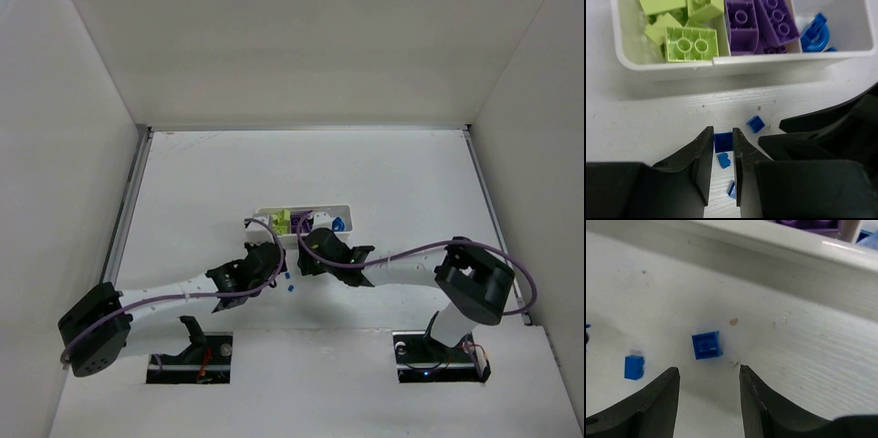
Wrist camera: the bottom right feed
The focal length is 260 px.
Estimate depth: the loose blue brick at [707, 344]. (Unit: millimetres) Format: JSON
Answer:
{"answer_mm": 161}
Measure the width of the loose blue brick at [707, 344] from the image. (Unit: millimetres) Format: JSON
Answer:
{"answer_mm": 17}
